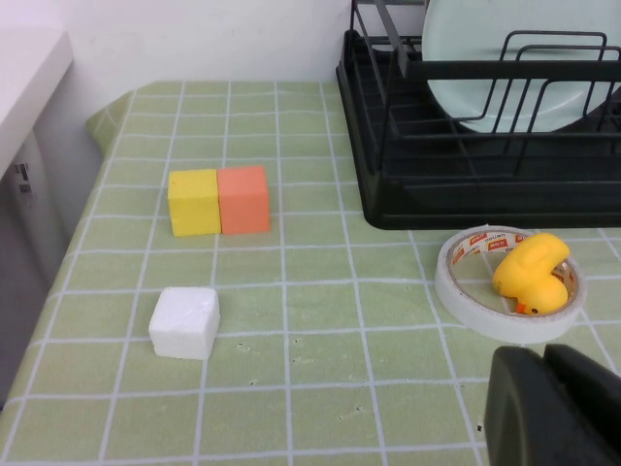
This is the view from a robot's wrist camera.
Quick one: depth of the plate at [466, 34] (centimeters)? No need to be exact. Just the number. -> 52
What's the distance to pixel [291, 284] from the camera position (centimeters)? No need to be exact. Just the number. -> 42
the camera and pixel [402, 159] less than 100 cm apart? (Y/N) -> Y
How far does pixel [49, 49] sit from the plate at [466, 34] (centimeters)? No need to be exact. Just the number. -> 41
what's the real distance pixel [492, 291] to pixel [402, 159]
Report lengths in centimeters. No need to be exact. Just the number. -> 14
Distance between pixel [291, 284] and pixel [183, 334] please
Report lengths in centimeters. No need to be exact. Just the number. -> 10
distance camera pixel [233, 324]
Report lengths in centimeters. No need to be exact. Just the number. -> 39
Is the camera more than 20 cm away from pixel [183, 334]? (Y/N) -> Y
